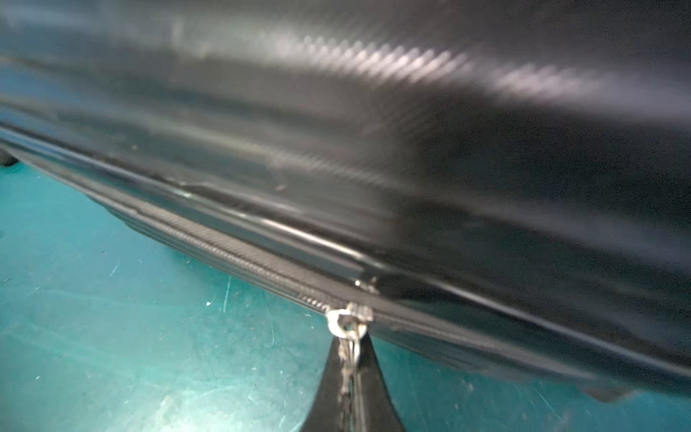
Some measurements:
(1) how far the surface at column 162, row 274 from the surface at column 118, row 257
In centimeters, please.
Solution: Estimated: 5.2 centimetres.
(2) Quick one: depth of the surface at column 118, row 257, in centimeters?
Solution: Around 22.5 centimetres.
(3) Distance of the surface at column 256, row 362 from the lens, in centimeters?
Solution: Somewhere near 17.2 centimetres.
(4) quick q: the surface at column 284, row 376 farther from cam than the surface at column 69, row 274? (yes/no)
Solution: no
(5) Estimate the true distance between the surface at column 497, row 387 and the surface at column 69, row 274. In centimeters, please.
Solution: Roughly 35.7 centimetres in a straight line.
(6) Distance of the surface at column 60, row 374 from the lens, in centimeters?
Solution: About 17.2 centimetres from the camera.
